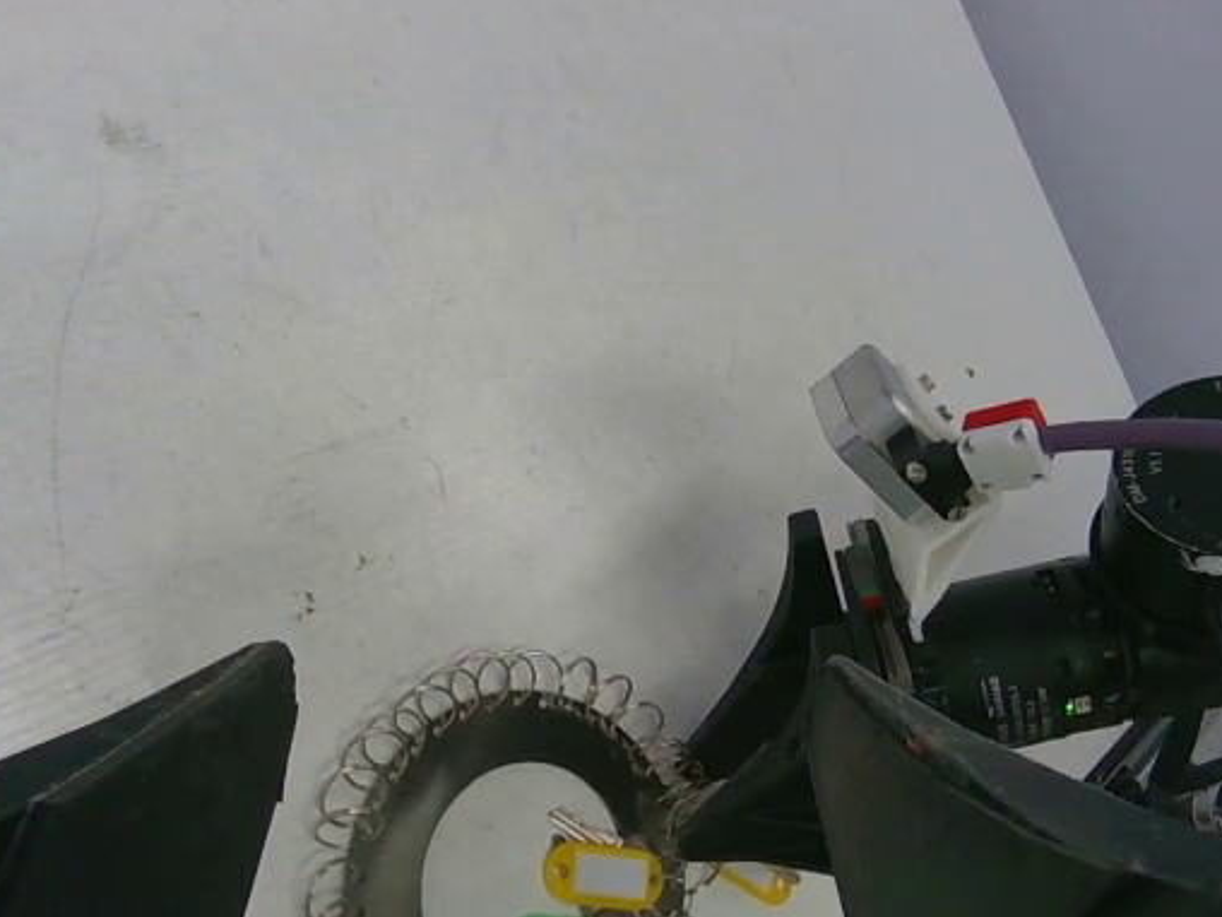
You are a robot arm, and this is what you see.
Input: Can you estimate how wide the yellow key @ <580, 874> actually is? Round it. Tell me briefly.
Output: The real-world width of the yellow key @ <580, 874> is close to 2cm.
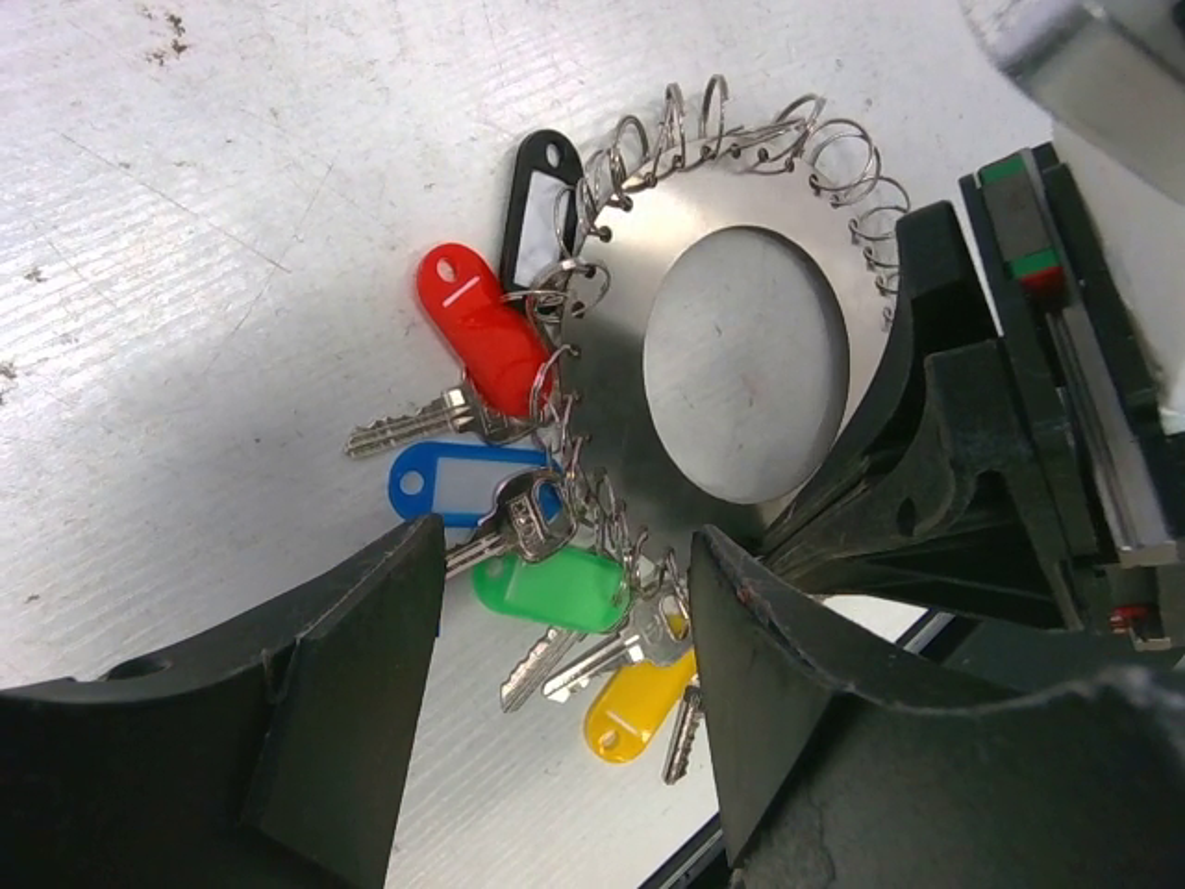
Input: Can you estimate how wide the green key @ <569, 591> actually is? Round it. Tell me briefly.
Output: The real-world width of the green key @ <569, 591> is close to 2cm.
